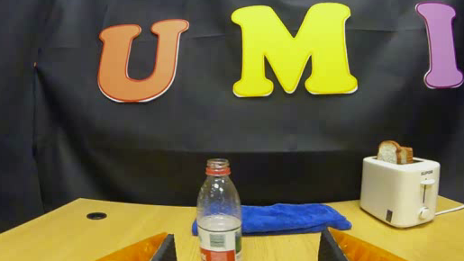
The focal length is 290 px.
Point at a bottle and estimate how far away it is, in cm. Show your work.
Pixel: (220, 208)
Opposite edges: (197, 225), (241, 223)
Size in pixels = √((241 − 197)² + (225 − 223)²) = 44 px
True size ≈ 5.2 cm
Distance = focal length × true size / size in pixels = 290 × 5.2 / 44 = 34.3 cm
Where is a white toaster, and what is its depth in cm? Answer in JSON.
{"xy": [400, 185], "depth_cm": 48.6}
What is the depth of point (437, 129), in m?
0.729
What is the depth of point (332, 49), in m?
0.750
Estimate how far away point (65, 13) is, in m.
0.769
